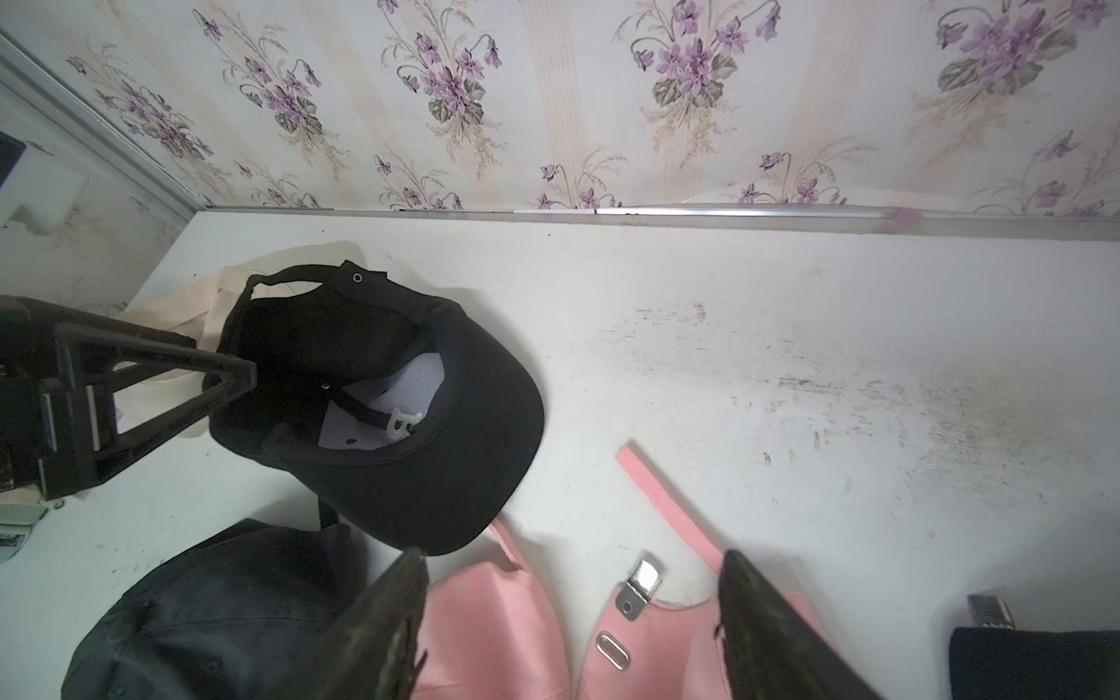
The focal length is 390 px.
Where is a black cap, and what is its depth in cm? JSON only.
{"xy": [426, 489], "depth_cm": 29.4}
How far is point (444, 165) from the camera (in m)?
0.48
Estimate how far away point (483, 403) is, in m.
0.34
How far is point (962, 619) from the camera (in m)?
0.24
